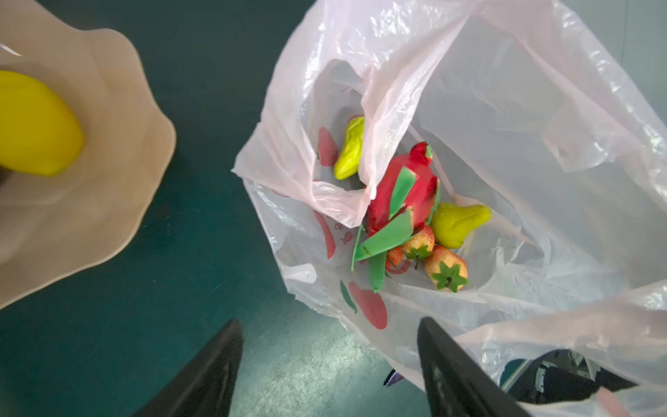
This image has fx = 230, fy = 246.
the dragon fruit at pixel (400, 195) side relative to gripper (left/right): Right.
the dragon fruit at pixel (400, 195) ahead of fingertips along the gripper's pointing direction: 0.193 meters.
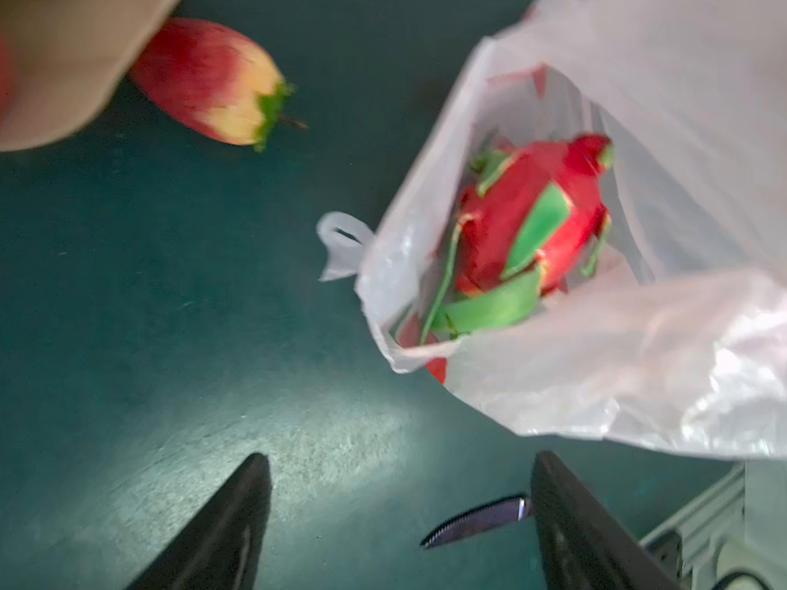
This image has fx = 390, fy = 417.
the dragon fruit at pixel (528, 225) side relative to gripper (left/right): Right.
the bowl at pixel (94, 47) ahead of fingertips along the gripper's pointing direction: 0.108 meters.
